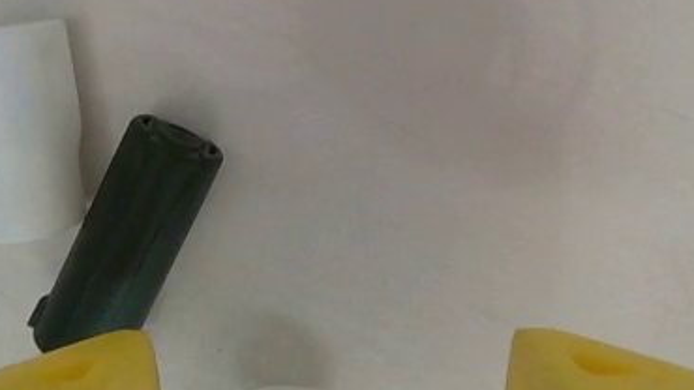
### If the photo were cut vertically halfway between the black cap at (132, 231) and the white cap at (14, 126), would the white cap at (14, 126) be on the left or right piece?
Left

### If a perception system reported the white cap at (14, 126)'s side relative to the gripper in the camera view without error, which side would it report, right or left?
Left

### If one sentence says the black cap at (132, 231) is not left of centre and another says the black cap at (132, 231) is not right of centre, which sentence is wrong, the second or the first?
The first

